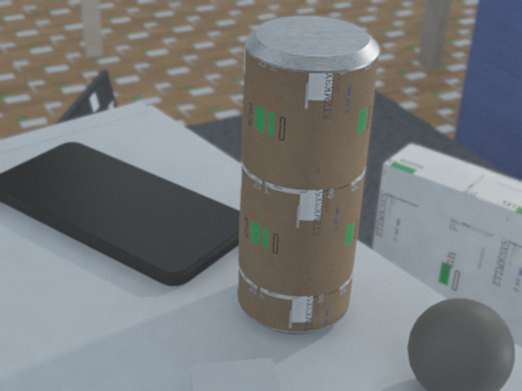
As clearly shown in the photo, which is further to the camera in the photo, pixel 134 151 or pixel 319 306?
pixel 134 151

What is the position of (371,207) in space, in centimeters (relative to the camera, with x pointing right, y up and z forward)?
(16.7, -1.8, 126.2)

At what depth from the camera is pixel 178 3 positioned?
4.04 metres

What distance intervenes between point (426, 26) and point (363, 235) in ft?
7.86

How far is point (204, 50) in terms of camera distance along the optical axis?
353.3 cm

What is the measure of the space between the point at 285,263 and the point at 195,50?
3.25m

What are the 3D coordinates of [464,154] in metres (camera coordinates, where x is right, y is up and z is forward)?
(0.345, 0.070, 1.419)

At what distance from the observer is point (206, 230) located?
43.4 centimetres

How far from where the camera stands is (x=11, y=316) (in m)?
0.38

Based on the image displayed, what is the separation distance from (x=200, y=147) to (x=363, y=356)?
207mm

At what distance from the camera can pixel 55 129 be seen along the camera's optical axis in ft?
1.78

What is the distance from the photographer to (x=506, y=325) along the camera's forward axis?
33.4cm

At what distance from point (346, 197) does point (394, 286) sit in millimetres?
87

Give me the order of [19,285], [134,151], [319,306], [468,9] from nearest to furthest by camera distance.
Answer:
[319,306] → [19,285] → [134,151] → [468,9]

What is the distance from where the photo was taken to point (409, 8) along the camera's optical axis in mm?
4112

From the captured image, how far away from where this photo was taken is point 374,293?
16.01 inches

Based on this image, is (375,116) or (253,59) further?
(375,116)
